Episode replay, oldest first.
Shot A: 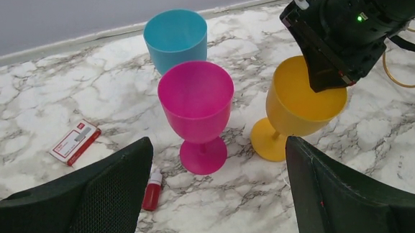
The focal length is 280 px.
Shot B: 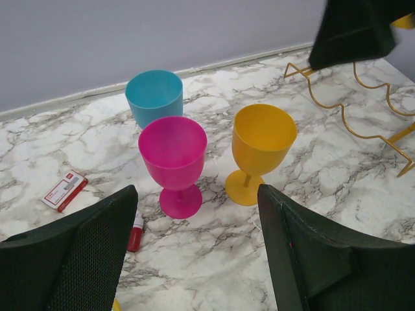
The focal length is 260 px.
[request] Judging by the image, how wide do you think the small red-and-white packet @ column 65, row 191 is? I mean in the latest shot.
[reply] I'd say 3.9 centimetres.
